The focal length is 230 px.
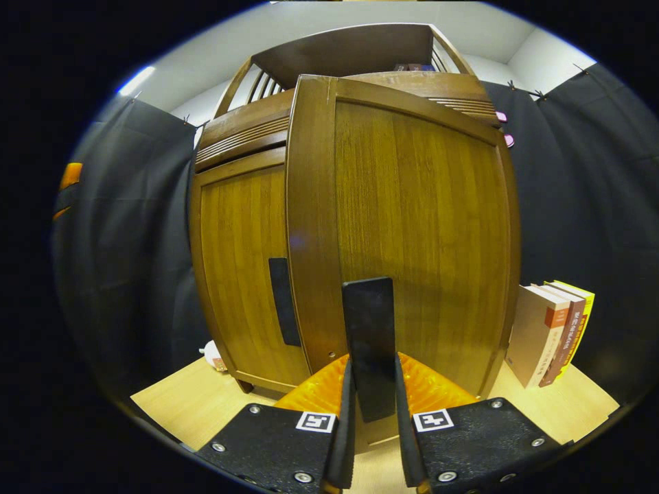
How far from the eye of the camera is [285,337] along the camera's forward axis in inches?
12.24

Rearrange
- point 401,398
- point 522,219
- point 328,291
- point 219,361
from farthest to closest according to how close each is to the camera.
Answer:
point 522,219, point 219,361, point 328,291, point 401,398

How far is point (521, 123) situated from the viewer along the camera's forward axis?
0.581 meters

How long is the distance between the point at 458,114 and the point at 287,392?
63.7 cm

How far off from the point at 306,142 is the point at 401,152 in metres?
0.088

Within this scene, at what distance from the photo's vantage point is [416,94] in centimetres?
25.0

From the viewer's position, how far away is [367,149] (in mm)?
172

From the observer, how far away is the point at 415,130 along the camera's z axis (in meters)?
0.180

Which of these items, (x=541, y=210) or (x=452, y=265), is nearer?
(x=452, y=265)

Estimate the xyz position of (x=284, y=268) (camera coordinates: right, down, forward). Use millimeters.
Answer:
(-62, 33, 296)

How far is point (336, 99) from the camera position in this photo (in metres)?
0.159

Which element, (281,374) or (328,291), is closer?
(328,291)

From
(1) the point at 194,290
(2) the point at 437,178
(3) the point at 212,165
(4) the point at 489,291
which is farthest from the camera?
(1) the point at 194,290

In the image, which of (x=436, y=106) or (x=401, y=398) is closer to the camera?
(x=401, y=398)

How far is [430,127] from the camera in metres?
0.184

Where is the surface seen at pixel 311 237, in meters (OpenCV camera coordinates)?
(-0.013, -0.008, 0.164)

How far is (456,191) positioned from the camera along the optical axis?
199mm

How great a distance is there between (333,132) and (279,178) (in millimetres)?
188

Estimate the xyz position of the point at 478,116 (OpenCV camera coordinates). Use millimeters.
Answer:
(208, -231, 216)

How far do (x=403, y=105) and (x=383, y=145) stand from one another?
0.210 ft

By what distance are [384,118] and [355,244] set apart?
140 mm

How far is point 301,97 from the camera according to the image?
0.151 metres

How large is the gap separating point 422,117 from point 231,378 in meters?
0.837
